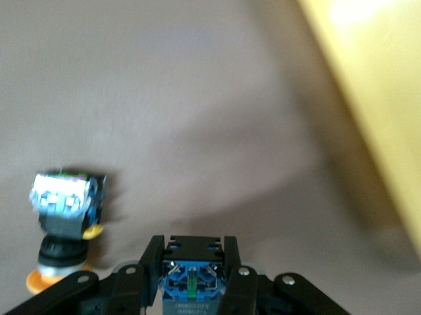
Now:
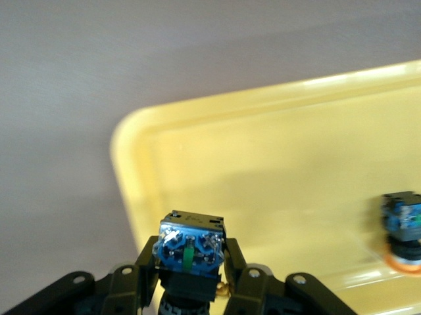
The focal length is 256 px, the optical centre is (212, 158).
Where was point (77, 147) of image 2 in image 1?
[212, 9]
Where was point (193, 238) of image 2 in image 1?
moved
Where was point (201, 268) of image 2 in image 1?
moved
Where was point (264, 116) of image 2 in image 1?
out of view
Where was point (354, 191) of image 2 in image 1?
out of view
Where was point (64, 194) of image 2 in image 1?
[209, 81]
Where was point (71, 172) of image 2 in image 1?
[211, 47]
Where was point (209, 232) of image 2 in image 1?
moved
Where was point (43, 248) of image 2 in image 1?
[198, 170]
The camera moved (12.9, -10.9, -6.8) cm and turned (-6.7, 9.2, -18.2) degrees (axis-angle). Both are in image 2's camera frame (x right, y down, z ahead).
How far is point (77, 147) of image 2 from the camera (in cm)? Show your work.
In image 1: (212, 9)
Lens distortion: small
With the camera's turn undone = (212, 9) rotated by (6.7, -9.2, 18.2) degrees = (225, -32)
Shift in y = -32 - 147 = -179 px
Pixels from centre = -32 - 158 = -190 px
Depth = (focal length · move down - pixels from centre · move ahead) / shift = (256 · (-10.9) - (-190) · (-6.8)) / (-179) = (-2790.4 - 1292) / (-179) = -4082.4 / (-179) = 22.8 cm
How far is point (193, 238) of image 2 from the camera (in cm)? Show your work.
In image 1: it moved, so can't triangulate
Estimated depth ≈ 12.6 cm
